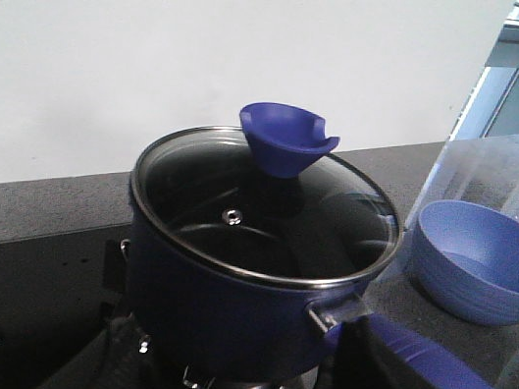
Given the wrist camera frame, should the end effector be moved up or down to point directly at the blue bowl at pixel (x=276, y=128)?
Options: up | down
Answer:
up
